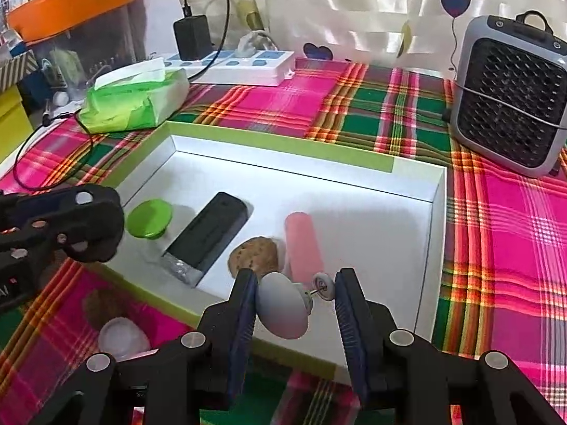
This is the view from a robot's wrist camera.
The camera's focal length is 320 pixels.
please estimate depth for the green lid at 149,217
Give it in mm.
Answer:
Depth: 194 millimetres.
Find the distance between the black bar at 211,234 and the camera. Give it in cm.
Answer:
About 19.8 centimetres from the camera.
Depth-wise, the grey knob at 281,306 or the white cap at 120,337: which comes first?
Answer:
The grey knob is in front.
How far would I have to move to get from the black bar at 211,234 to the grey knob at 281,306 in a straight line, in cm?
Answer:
Roughly 10.5 centimetres in a straight line.
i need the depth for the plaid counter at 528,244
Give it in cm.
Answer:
Roughly 19.3 centimetres from the viewpoint.
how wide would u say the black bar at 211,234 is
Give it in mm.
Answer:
Close to 28 millimetres.
